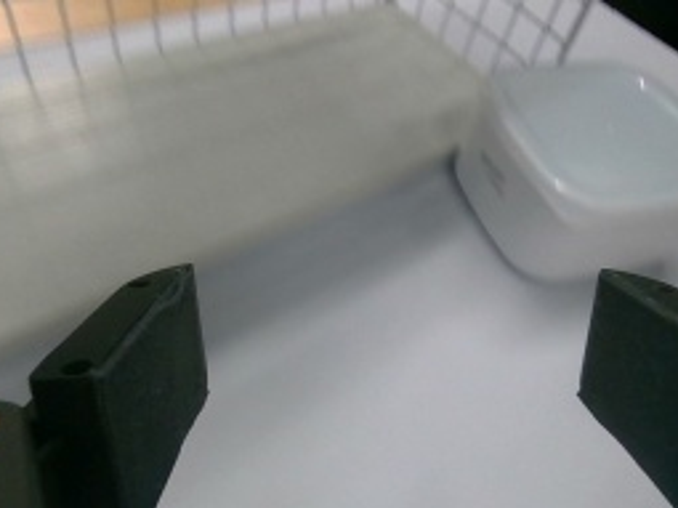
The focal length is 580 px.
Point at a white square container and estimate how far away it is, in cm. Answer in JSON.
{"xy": [596, 160], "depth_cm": 27.5}
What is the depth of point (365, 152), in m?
0.328
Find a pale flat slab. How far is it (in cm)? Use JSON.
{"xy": [126, 147], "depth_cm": 29.4}
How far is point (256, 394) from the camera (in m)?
0.245
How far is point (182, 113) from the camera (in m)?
0.317
